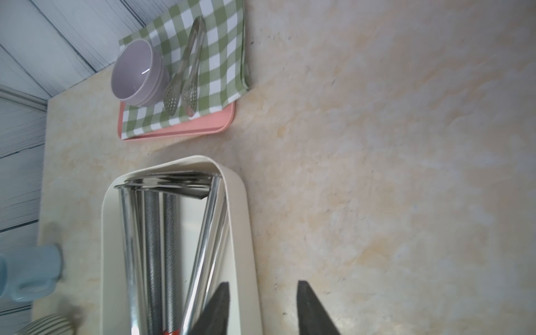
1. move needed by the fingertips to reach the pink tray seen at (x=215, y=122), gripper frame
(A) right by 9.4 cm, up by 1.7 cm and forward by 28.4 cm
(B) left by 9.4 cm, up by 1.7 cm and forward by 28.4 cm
(B) left by 9.4 cm, up by 1.7 cm and forward by 28.4 cm
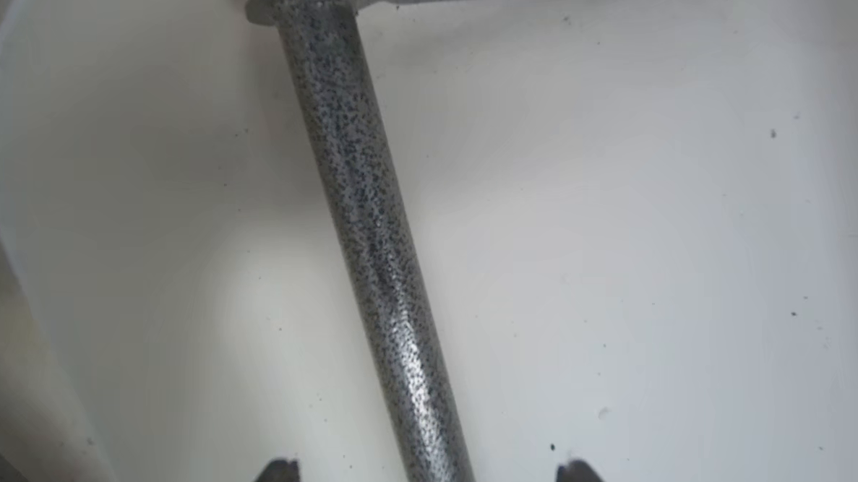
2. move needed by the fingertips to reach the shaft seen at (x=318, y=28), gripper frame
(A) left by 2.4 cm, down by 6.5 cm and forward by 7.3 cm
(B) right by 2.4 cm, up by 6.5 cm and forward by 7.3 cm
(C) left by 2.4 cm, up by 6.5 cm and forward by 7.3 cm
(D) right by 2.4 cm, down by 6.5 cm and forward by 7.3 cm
(C) left by 2.4 cm, up by 6.5 cm and forward by 7.3 cm
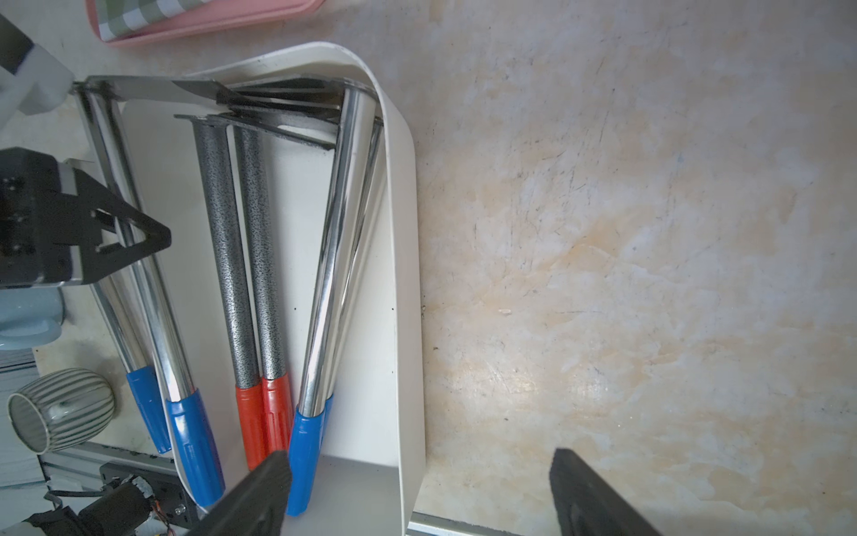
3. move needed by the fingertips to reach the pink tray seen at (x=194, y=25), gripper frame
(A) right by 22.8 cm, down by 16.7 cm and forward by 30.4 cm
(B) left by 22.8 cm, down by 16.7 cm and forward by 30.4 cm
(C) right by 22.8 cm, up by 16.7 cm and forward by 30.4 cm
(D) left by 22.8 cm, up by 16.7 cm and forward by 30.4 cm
(D) left by 22.8 cm, up by 16.7 cm and forward by 30.4 cm
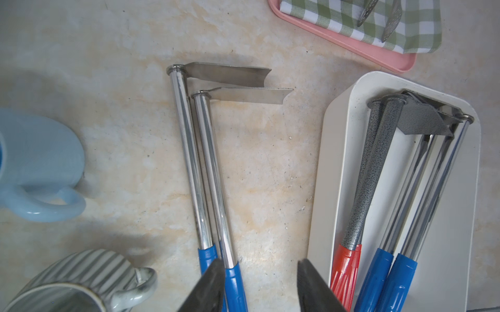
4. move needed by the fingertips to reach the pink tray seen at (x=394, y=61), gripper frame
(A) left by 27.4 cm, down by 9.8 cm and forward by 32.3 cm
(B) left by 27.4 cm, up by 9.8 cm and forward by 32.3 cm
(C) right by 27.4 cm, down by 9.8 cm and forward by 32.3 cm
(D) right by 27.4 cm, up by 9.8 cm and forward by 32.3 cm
(D) right by 27.4 cm, up by 9.8 cm and forward by 32.3 cm
